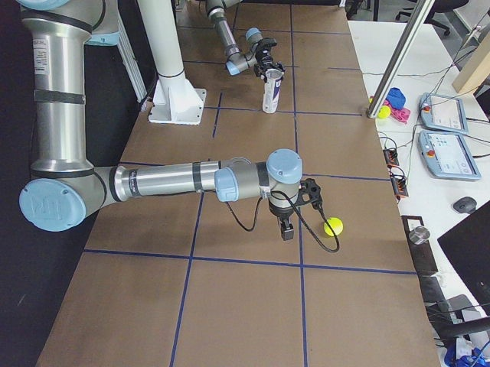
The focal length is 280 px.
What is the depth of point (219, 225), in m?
1.091
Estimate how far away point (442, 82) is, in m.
1.749
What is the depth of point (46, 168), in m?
0.559
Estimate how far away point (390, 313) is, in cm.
91.6
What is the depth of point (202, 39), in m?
1.865
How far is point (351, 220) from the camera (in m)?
1.110
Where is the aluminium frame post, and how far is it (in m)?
(421, 13), 1.019 m
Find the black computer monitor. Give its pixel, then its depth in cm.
(467, 245), 88.2 cm
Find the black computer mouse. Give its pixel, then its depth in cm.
(465, 204), 124.4 cm
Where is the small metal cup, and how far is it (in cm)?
(420, 235), 108.4 cm
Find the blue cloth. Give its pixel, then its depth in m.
(396, 99), 1.648 m
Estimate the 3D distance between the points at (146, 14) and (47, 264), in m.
0.976
